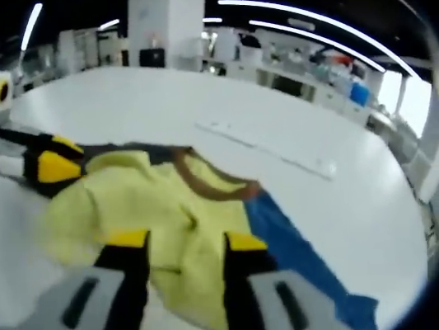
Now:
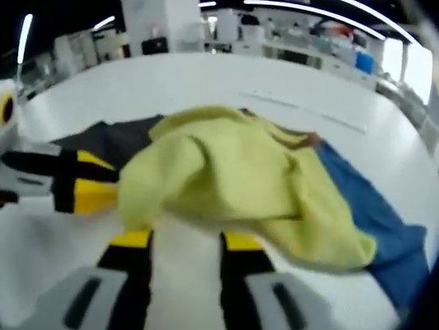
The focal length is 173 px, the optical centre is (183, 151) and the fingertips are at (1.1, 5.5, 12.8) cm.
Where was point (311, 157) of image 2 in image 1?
[236, 211]
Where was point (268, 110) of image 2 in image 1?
[218, 149]
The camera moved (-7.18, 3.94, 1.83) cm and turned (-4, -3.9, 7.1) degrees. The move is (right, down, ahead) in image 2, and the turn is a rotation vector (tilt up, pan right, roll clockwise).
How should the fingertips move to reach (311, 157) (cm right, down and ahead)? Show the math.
Same point in image 1: (236, 211)
Lens distortion: too large to triangulate
Depth by eye ≈ 16.5 cm
Right of the camera ≈ 15.4 cm
Down from the camera ≈ 0.7 cm
Offset = (right, down, depth) - fingertips = (15.4, 0.7, 16.5) - (1.1, 5.5, 12.8) = (14.3, -4.8, 3.7) cm
Between the fingers? no
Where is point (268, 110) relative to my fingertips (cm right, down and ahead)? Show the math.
Same point in image 1: (218, 149)
Lens distortion: too large to triangulate
Depth by eye ≈ 27.7 cm
Right of the camera ≈ 15.2 cm
Down from the camera ≈ -7.3 cm
Offset = (right, down, depth) - fingertips = (15.2, -7.3, 27.7) - (1.1, 5.5, 12.8) = (14.1, -12.8, 14.9) cm
Between the fingers? no
